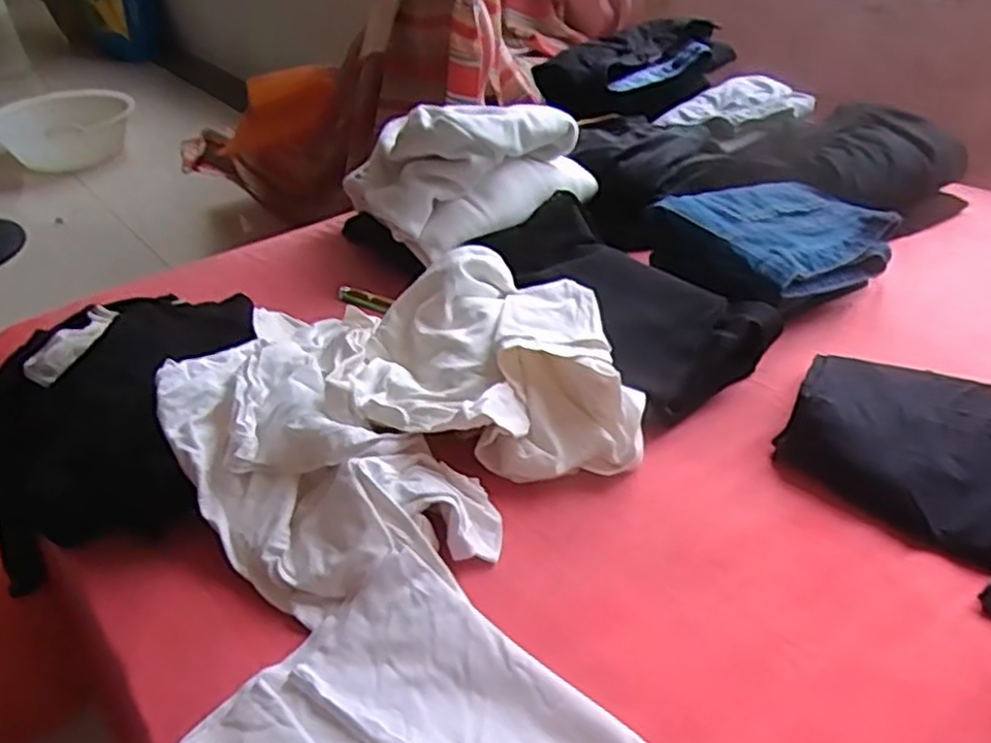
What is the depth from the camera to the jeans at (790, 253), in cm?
96.2
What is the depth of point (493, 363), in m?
0.706
